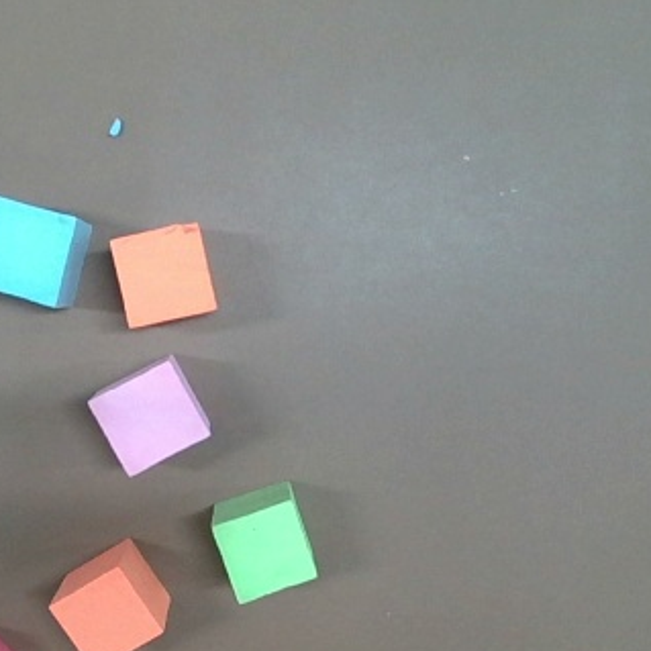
<question>After spinning the image half a turn, is the orange block located at <113, 605> on the left-hand side?</question>
<answer>no</answer>
<question>If you stood in front of the camera, facing it, which way, right or left, would you turn your head to look straight at the orange block located at <113, 605>?</question>
<answer>right</answer>
